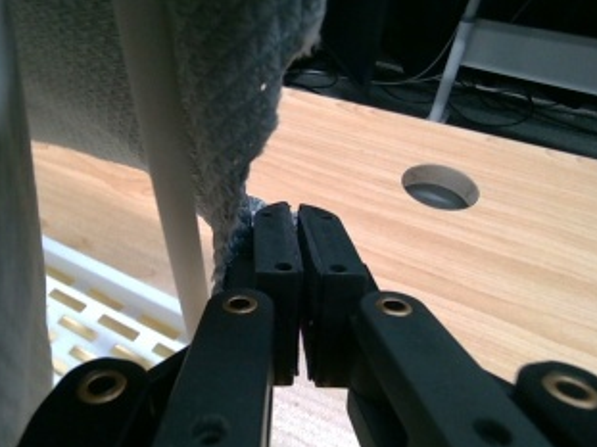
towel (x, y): (225, 112)
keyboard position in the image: not in view
